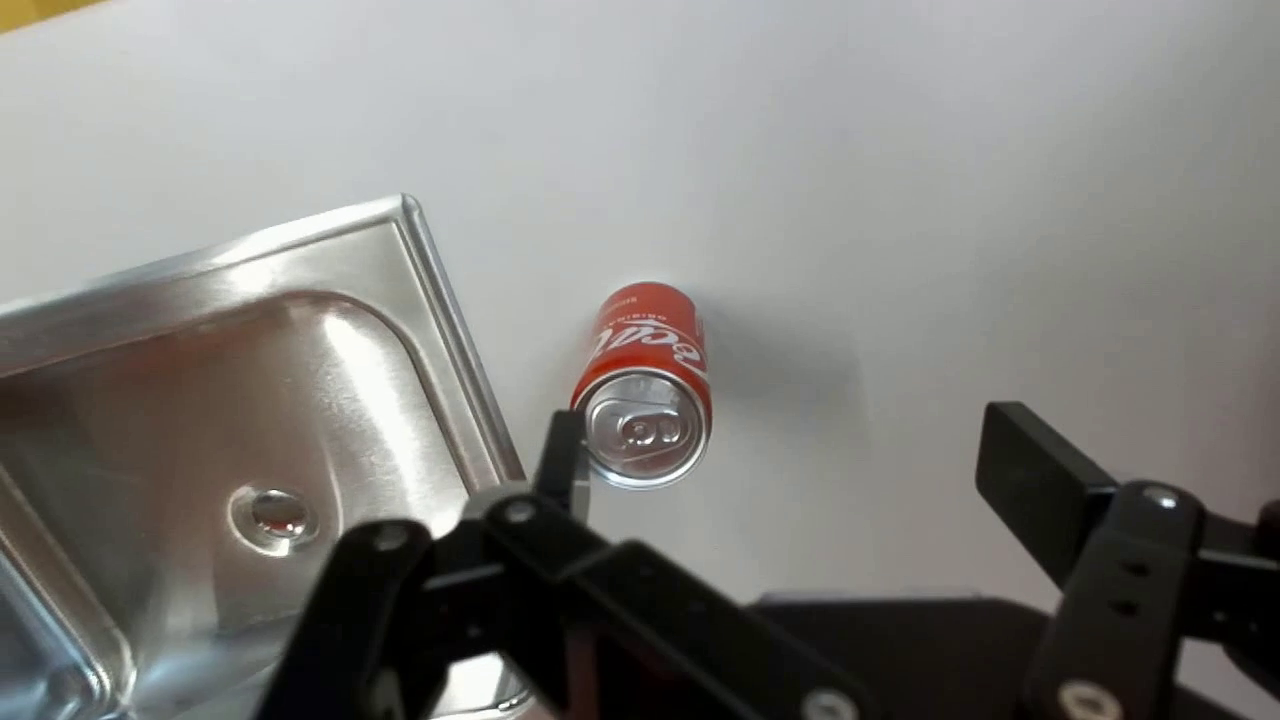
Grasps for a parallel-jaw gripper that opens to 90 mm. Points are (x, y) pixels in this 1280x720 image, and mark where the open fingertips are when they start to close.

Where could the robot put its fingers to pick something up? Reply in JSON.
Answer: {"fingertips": [[554, 389], [734, 390]]}

